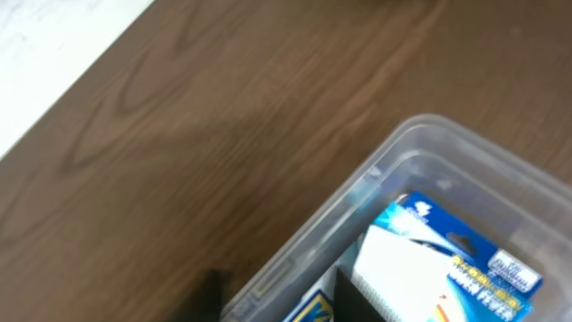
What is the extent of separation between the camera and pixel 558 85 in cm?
30.0

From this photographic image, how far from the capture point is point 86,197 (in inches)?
14.40

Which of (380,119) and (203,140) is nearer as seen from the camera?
(380,119)

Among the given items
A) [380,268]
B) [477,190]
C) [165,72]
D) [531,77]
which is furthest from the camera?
[165,72]

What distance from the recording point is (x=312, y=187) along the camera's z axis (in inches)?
12.31

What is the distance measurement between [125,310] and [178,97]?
224 mm

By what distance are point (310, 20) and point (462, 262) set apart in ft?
0.945

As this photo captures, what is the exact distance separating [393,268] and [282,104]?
0.639 ft

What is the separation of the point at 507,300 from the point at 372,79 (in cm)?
21.1

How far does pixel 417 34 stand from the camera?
1.158 feet

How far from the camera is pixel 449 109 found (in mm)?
313

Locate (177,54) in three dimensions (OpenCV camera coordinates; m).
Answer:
(-0.132, -0.129, 0.422)

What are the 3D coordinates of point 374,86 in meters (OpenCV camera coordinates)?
(0.084, -0.071, 0.340)

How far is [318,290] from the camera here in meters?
0.247

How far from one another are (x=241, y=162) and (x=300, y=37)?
0.156 m

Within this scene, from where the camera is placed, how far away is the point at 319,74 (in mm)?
360

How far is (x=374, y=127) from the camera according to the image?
1.057ft

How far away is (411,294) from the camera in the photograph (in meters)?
0.220

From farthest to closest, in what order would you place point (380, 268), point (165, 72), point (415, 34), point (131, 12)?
point (131, 12) > point (165, 72) > point (415, 34) > point (380, 268)

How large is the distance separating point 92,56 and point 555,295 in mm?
529

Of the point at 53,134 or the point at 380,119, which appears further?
the point at 53,134

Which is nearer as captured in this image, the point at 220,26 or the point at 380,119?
the point at 380,119

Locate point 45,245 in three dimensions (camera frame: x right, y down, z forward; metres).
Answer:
(-0.251, 0.088, 0.353)
